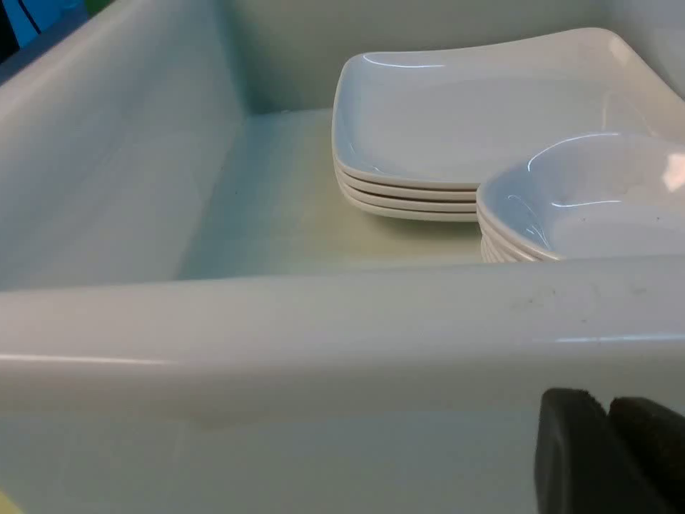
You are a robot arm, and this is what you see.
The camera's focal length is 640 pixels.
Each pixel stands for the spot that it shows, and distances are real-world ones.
> What's the straight distance from the spot at (464, 452) over to the spot at (413, 230)? Reply in plain English.
They're about 11 in apart.
> Is the spot at (413, 230) farther from the camera than the spot at (120, 88)?
Yes
> Pick the nearer of the spot at (571, 187) and the spot at (627, 437). Reply in plain English.
The spot at (627, 437) is nearer.
> From this vantage point, how far off is the spot at (464, 452)? Reply in plain English.
It's roughly 6 in from the lens.
> Which is further off, the spot at (586, 309) or the spot at (370, 485)? Reply in plain English.
My answer is the spot at (370, 485).
> How far do you reckon the spot at (120, 88) is from the spot at (571, 187)? Reply in plain English.
Around 10 in, point to point.
> Report the point-to-point distance between the spot at (627, 437) and the spot at (370, 485). Reply in plain English.
Looks like 4 in.
